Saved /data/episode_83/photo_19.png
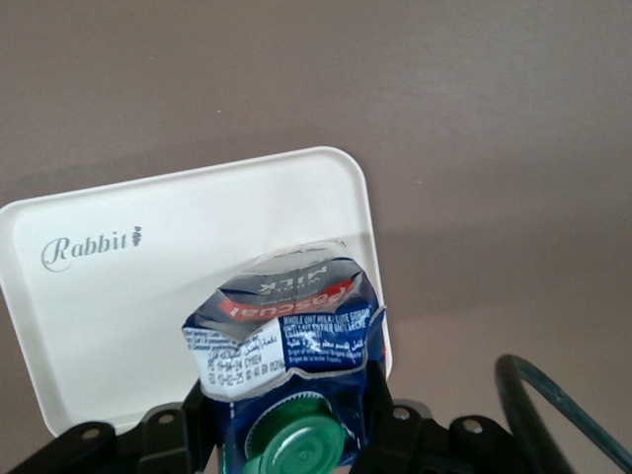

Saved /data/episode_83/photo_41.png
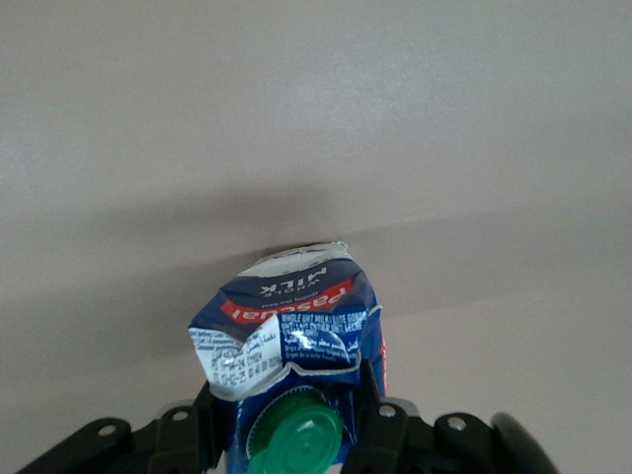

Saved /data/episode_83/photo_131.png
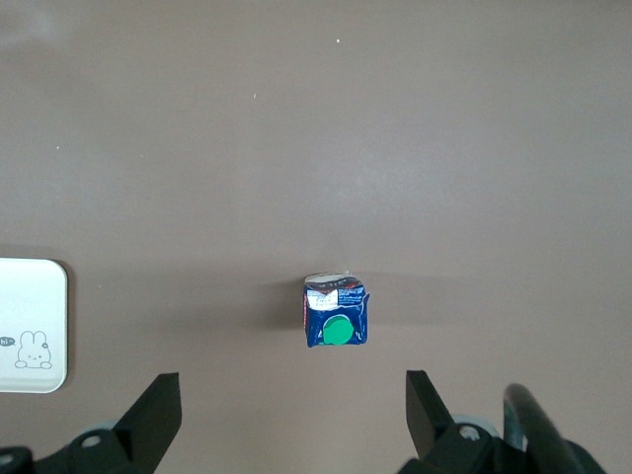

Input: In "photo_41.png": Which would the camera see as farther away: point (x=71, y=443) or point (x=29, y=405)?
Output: point (x=29, y=405)
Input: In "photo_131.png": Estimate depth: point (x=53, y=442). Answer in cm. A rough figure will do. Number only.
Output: 64
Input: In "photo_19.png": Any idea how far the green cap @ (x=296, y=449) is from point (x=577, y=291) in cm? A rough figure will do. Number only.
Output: 33
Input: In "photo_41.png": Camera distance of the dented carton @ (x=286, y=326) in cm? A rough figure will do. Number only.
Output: 14
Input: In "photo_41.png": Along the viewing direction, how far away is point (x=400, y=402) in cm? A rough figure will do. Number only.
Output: 12
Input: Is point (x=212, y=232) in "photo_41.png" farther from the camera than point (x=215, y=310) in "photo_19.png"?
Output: yes
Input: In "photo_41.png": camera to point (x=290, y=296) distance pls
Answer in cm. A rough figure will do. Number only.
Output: 17
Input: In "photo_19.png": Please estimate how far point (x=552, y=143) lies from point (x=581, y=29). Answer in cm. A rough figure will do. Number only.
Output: 9
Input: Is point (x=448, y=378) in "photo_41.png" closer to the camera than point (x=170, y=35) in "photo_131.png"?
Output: yes
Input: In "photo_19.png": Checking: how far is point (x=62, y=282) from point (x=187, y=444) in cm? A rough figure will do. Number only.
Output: 29
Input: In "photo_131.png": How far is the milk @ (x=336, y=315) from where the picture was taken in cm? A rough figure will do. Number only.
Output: 42
